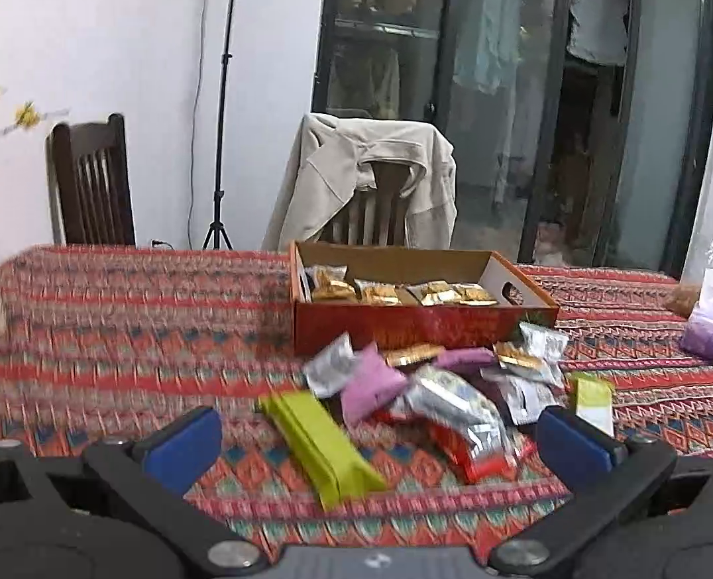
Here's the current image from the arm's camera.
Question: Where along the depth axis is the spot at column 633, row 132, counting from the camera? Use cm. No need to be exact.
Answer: 232cm

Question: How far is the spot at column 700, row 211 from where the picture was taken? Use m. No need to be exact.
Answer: 2.48m

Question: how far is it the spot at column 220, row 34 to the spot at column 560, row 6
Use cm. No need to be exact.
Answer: 164cm

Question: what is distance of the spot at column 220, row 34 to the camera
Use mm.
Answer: 1726mm

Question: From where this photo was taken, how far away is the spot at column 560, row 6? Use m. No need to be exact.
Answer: 2.04m

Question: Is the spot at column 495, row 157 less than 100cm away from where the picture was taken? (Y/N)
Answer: N

